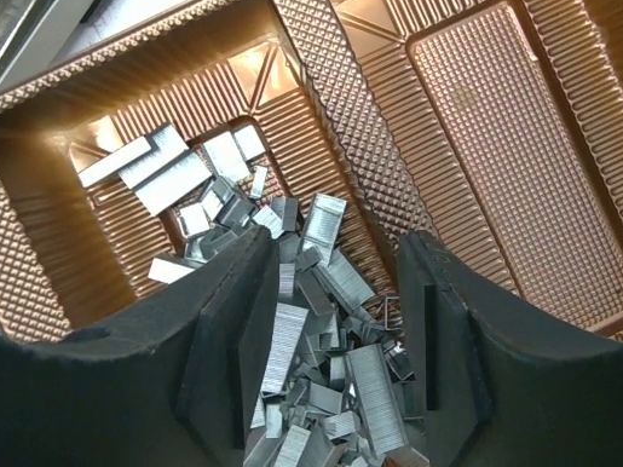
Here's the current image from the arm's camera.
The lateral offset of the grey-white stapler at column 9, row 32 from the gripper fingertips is 4 in to the left.
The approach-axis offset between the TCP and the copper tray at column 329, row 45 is 2 in.
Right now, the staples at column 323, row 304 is 2 in from the gripper tips.
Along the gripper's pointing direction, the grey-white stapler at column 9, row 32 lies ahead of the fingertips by 3 in.
